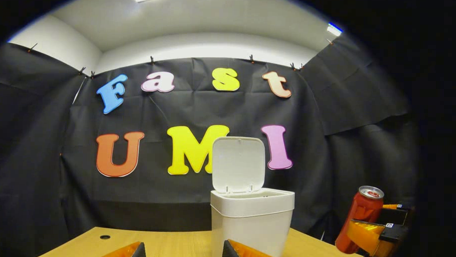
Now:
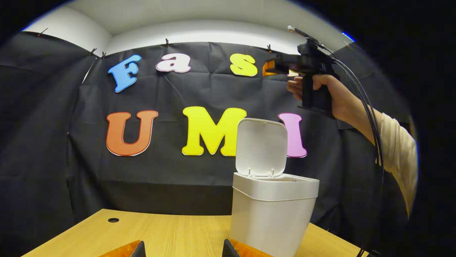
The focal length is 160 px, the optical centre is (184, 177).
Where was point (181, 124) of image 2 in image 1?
[166, 145]
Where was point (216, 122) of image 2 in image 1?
[199, 140]
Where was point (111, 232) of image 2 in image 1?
[103, 247]
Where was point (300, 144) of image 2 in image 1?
[284, 156]
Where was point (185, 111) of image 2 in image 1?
[169, 131]
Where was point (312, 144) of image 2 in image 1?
[299, 153]
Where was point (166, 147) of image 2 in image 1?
[152, 167]
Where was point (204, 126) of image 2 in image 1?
[188, 146]
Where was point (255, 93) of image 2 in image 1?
[237, 108]
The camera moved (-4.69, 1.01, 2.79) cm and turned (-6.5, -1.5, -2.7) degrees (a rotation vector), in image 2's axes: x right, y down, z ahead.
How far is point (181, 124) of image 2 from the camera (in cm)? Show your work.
In image 1: (166, 145)
Lens distortion: too large to triangulate
Depth by eye ≈ 76.1 cm
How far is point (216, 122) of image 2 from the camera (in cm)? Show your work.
In image 1: (199, 140)
Lens distortion: too large to triangulate
Depth by eye ≈ 75.2 cm
